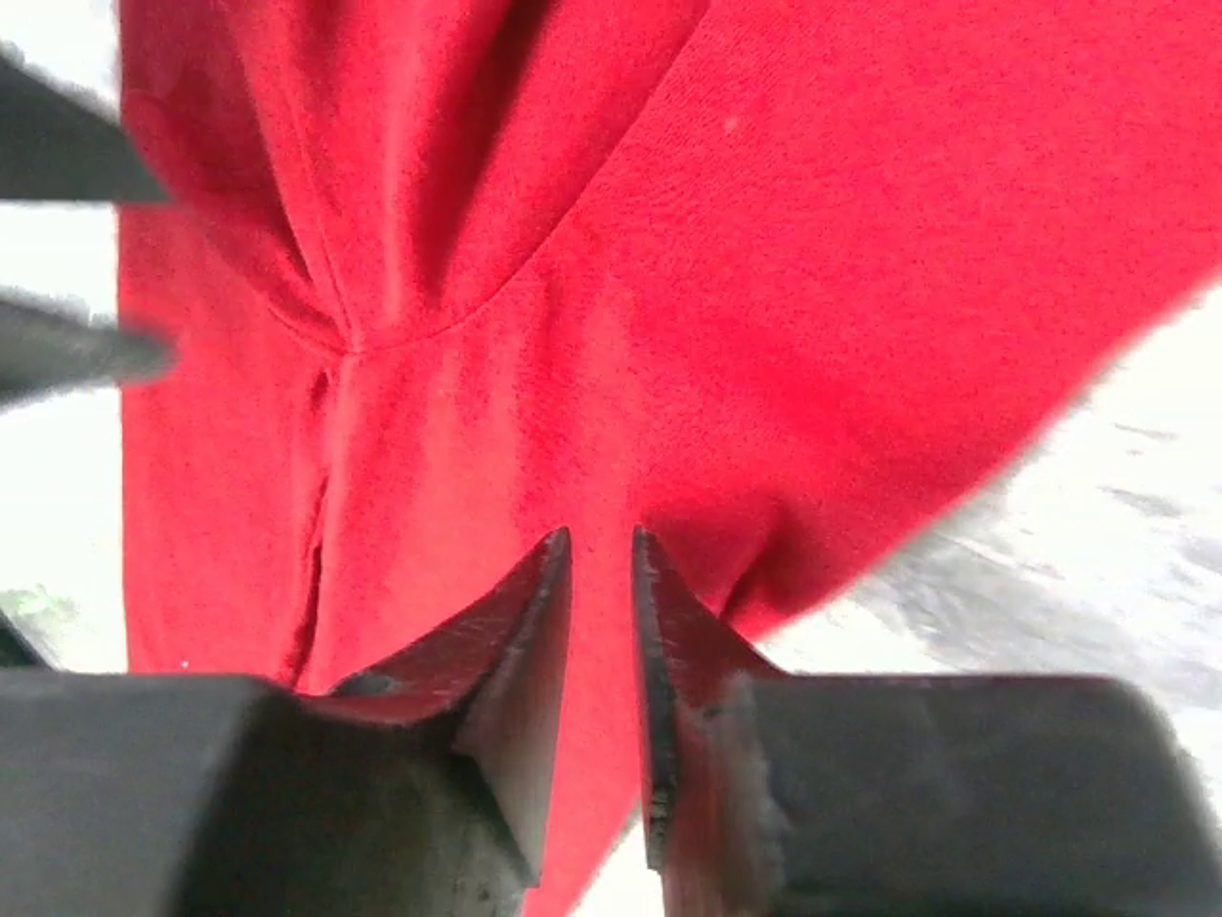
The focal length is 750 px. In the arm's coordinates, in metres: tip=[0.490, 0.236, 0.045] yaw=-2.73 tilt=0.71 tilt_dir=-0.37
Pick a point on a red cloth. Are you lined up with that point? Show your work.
Red cloth: at (736, 276)
Going straight down, the gripper lands at: (639, 516)
Offset right in the picture ≈ 0.019 m
Offset up in the picture ≈ 0.053 m
Picture right, in the arm's axes = (cos(yaw), sin(yaw)) = (cos(-2.73), sin(-2.73)) = (-0.916, -0.400)
Picture up, in the arm's axes = (-sin(yaw), cos(yaw)) = (0.400, -0.916)
Move = offset right · picture right + offset up · picture up = 0.019 · (-0.916, -0.400) + 0.053 · (0.400, -0.916) = (0.004, -0.056) m
Target = tip + move = (0.490, 0.236) + (0.004, -0.056) = (0.494, 0.180) m
Distance to move = √(0.004² + (-0.056)²) = 0.056 m
Lined up (within 0.02 m)? 0.056 ≥ 0.02, so no
